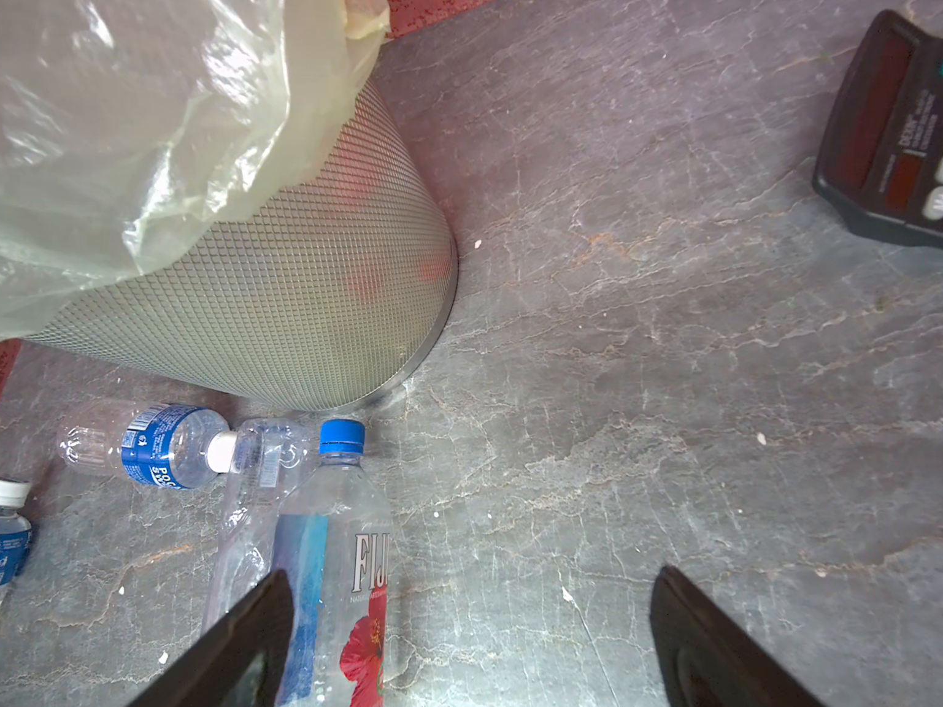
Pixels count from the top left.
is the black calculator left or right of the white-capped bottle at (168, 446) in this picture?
right
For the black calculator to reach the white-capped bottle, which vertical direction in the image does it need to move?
down
